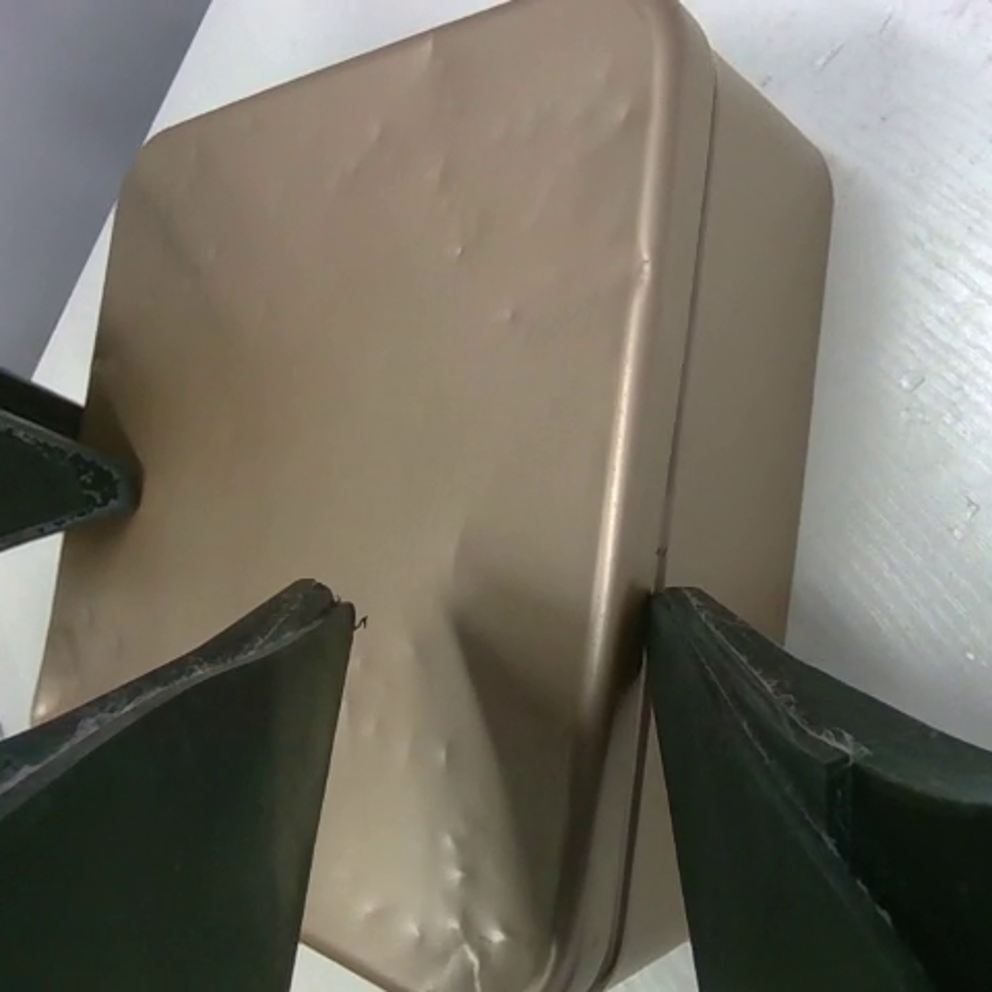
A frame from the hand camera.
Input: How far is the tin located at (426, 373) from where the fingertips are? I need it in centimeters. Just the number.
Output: 4.7
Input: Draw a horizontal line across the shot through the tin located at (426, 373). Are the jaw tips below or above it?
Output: below
